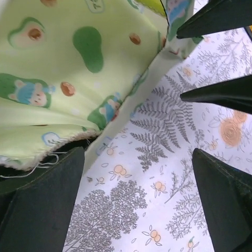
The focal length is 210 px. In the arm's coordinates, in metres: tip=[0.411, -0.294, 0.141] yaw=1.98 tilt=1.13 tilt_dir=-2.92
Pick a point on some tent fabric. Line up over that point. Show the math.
Tent fabric: at (55, 79)
Spot straight below the gripper: (104, 161)
Offset right in the picture: about -0.064 m
Offset up in the picture: about 0.090 m
Picture right, in the arm's axes = (cos(yaw), sin(yaw)) = (cos(1.98), sin(1.98)) = (-0.398, 0.917)
Picture up, in the arm's axes = (-sin(yaw), cos(yaw)) = (-0.917, -0.398)
Move = offset right * picture right + offset up * picture up = -0.064 * (-0.398, 0.917) + 0.090 * (-0.917, -0.398) = (-0.057, -0.095) m
Target = tip + move = (0.411, -0.294) + (-0.057, -0.095) = (0.354, -0.389) m
Distance to move = sqrt((-0.057)^2 + (-0.095)^2) = 0.111 m
Lined up to begin with (within 0.02 m)? 0.111 >= 0.02, so no
